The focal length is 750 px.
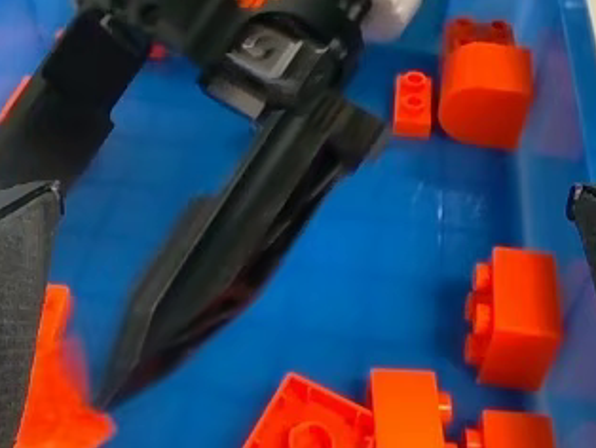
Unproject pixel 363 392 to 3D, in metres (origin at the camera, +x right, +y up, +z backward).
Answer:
(0.019, -0.049, -0.225)

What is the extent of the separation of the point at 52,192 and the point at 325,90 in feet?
0.254

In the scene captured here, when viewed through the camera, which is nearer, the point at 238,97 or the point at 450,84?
the point at 238,97

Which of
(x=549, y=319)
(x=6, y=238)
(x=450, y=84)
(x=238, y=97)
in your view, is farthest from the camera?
(x=450, y=84)

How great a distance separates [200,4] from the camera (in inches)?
6.19

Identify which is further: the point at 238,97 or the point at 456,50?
the point at 456,50

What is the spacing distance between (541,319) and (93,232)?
0.149 m

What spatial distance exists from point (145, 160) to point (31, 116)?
7.8 cm

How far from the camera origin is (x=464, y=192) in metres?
0.280

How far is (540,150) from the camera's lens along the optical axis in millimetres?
264

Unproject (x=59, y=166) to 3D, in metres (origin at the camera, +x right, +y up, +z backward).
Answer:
(-0.073, 0.018, -0.225)

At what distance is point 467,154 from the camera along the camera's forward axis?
0.293m

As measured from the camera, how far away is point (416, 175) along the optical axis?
285 mm

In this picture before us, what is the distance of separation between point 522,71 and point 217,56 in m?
0.166

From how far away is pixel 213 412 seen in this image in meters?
0.219

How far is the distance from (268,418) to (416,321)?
62mm

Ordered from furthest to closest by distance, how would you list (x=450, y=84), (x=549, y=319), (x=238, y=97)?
(x=450, y=84) → (x=549, y=319) → (x=238, y=97)

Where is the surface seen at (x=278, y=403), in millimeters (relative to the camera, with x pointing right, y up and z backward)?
(-6, -49, -210)

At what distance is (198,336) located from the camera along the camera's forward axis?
0.579 ft

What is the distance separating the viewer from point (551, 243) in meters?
0.238

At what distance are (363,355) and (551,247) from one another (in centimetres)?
6.7

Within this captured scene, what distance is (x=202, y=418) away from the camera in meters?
0.218
